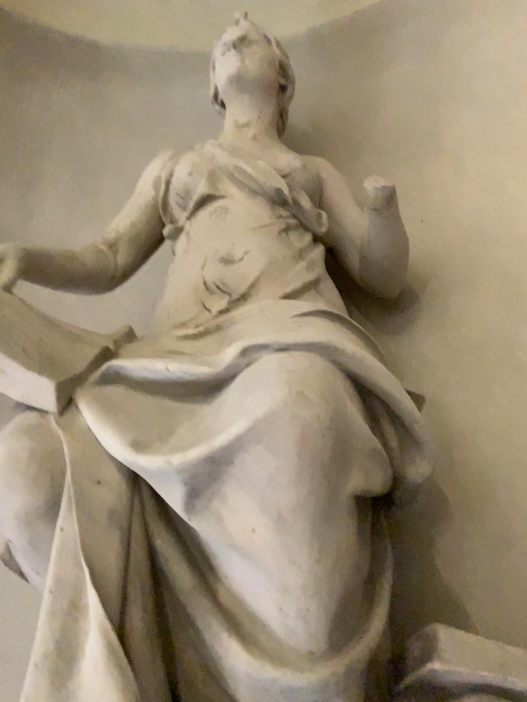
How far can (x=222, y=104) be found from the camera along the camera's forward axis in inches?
100

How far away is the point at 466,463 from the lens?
2.11m

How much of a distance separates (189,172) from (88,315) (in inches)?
36.0

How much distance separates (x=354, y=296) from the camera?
2.49 meters

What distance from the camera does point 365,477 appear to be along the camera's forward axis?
49.8 inches

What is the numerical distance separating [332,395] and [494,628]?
123 centimetres

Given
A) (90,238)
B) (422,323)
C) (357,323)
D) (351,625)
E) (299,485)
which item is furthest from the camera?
(90,238)

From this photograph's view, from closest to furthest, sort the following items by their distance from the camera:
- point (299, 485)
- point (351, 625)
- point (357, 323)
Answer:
point (299, 485), point (351, 625), point (357, 323)

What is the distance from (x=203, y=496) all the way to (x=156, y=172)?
1.59 metres

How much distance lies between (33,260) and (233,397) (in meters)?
1.06

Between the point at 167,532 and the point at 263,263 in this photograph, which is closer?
the point at 167,532

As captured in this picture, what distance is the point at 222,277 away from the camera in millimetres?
1892

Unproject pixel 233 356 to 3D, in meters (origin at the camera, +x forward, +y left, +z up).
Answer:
(1.27, 0.07, -0.02)

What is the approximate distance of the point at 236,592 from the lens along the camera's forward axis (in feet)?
3.94

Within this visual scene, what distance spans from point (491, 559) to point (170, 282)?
4.72 feet

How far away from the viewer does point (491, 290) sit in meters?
2.26

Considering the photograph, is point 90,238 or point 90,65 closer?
point 90,238

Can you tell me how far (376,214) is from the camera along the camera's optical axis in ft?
6.72

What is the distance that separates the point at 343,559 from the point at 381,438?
0.33m

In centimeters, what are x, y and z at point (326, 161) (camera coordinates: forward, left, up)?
(290, -31, 93)

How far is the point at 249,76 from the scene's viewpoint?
7.97ft

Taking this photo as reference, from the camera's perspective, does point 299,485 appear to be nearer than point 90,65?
Yes

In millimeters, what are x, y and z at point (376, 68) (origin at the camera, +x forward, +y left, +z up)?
(3000, -569, 1434)
